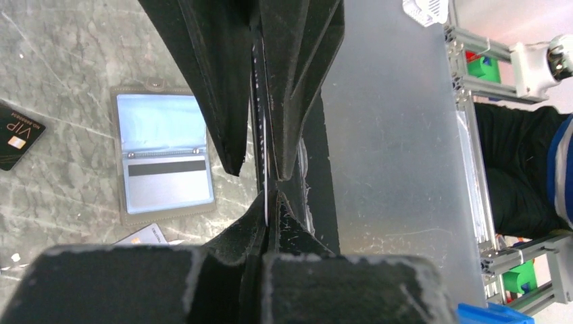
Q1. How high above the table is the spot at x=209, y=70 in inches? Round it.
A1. 11 in

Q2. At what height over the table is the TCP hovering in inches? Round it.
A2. 9 in

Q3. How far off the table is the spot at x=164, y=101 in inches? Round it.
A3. 1 in

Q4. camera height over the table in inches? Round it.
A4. 15 in

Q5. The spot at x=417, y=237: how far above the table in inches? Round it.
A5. 0 in

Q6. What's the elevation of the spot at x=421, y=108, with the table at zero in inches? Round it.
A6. 0 in

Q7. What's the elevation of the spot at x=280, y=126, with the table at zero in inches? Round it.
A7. 11 in

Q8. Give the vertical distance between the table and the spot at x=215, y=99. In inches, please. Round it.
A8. 10 in

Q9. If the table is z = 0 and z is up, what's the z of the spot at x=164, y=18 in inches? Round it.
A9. 11 in

